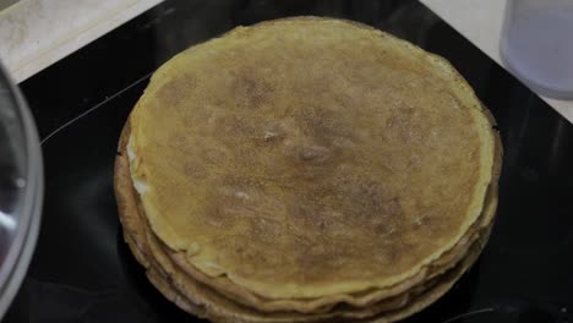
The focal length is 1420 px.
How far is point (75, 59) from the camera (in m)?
0.983
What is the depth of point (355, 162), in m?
0.844
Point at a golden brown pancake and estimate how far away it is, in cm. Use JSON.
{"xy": [311, 158], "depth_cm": 84.5}
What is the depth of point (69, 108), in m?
0.948
